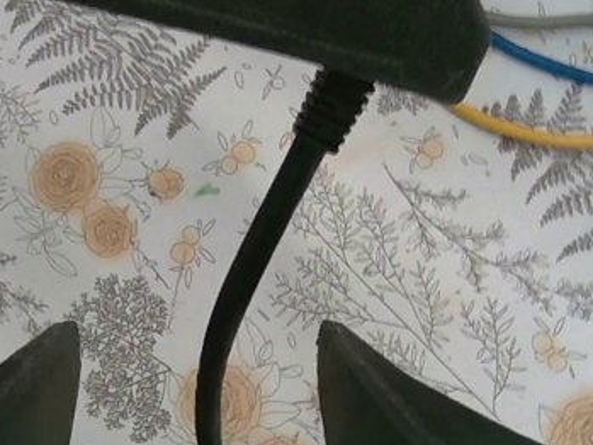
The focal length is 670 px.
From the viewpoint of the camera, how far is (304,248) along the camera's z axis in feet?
1.102

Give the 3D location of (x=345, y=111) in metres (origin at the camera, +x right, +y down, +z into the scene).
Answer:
(0.008, -0.019, 0.116)

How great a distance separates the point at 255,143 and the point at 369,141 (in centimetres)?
5.8

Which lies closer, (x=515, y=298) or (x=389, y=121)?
(x=515, y=298)

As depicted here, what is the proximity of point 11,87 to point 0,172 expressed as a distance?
0.167ft

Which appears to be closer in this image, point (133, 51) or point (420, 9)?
point (420, 9)

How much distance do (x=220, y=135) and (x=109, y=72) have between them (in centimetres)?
7.5

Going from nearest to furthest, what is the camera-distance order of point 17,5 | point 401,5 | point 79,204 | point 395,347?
point 401,5 < point 395,347 < point 79,204 < point 17,5

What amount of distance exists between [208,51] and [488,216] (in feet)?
0.553

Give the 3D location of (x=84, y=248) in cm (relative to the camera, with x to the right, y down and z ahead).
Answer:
(-11.2, 1.4, 34.3)

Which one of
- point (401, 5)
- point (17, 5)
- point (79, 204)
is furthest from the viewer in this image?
point (17, 5)

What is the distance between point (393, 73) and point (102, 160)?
275mm

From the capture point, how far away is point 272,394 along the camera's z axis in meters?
0.320

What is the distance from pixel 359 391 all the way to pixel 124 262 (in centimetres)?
25.0

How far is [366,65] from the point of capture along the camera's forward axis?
10.5 cm

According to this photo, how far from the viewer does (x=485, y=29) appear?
0.107m

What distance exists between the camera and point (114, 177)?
351mm

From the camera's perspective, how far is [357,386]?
11.2cm

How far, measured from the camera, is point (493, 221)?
334mm

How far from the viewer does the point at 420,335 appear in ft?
1.061

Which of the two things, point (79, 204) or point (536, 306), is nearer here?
point (536, 306)

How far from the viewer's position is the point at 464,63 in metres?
0.108

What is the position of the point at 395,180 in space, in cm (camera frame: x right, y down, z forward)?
(4.8, -2.0, 34.1)
